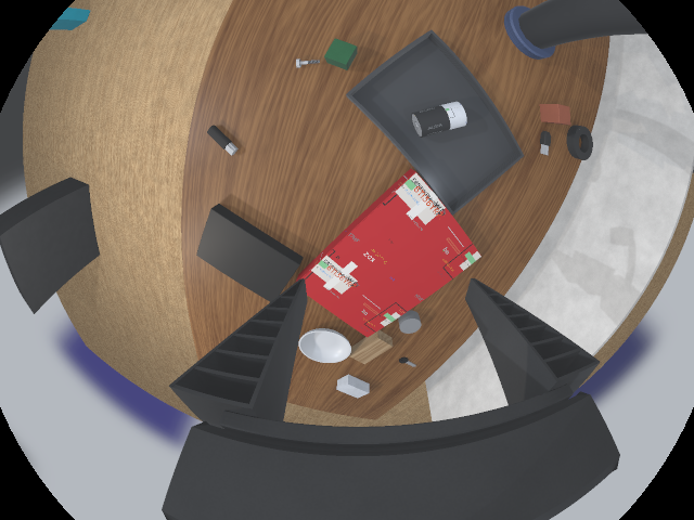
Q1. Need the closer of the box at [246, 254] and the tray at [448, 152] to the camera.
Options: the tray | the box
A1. the tray

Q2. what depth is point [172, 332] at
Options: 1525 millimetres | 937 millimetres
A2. 1525 millimetres

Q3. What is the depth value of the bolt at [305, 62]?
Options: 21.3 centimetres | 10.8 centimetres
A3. 21.3 centimetres

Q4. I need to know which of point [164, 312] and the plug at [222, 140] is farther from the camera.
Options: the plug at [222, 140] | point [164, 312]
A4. point [164, 312]

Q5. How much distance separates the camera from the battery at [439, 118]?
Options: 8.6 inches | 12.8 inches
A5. 8.6 inches

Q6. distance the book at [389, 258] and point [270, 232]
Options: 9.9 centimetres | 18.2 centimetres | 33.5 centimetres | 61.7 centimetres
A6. 18.2 centimetres

